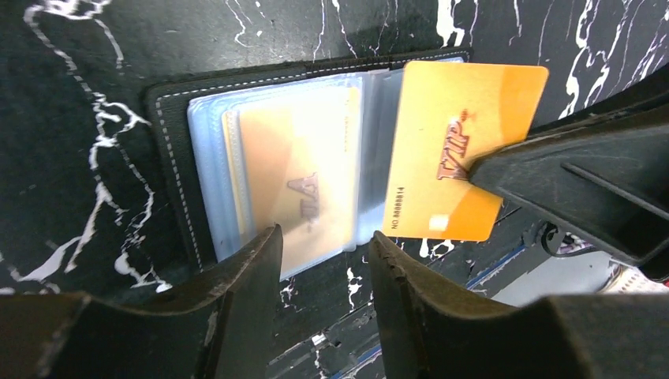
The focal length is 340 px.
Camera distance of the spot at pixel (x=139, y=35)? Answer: Approx. 10.2cm
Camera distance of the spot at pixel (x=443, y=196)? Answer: Approx. 15.7cm
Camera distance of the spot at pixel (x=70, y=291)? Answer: Approx. 12.7cm
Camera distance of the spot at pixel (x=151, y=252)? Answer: Approx. 13.7cm
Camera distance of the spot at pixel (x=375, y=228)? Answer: Approx. 20.1cm
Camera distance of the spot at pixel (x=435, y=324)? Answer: Approx. 5.9cm
